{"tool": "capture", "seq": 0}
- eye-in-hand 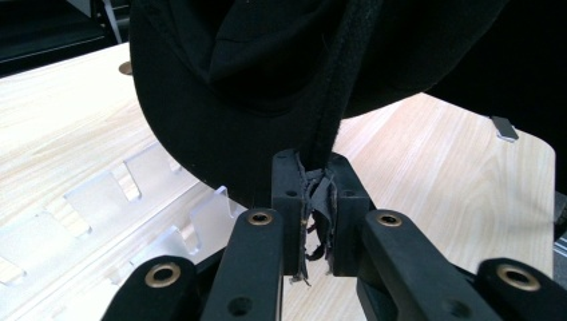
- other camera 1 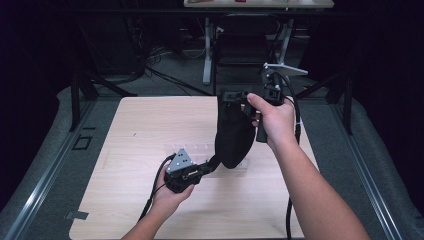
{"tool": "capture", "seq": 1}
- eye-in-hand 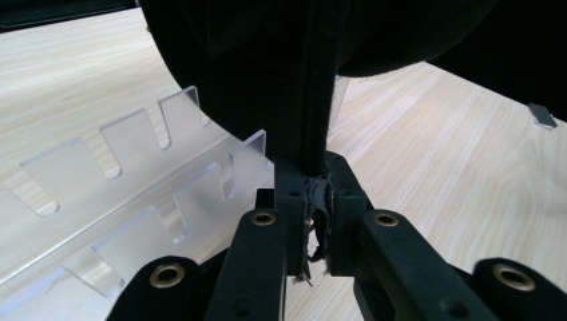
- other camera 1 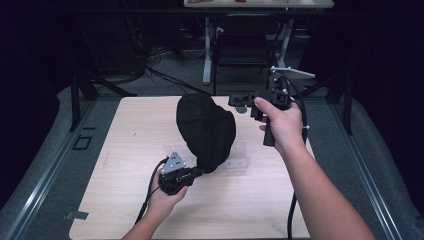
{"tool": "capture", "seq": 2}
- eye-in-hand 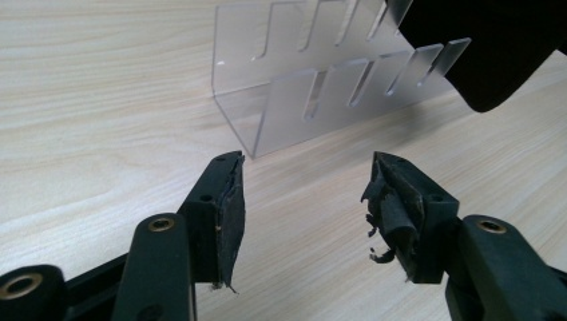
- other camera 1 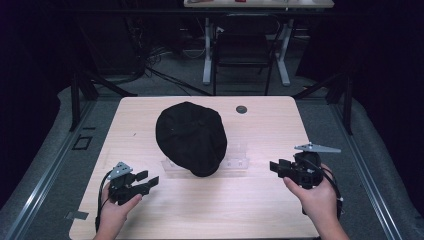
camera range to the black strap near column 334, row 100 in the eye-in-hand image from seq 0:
8.3 centimetres.
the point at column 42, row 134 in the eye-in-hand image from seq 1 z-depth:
24.9 centimetres.
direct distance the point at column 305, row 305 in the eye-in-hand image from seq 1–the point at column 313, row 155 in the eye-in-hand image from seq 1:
12.7 centimetres.
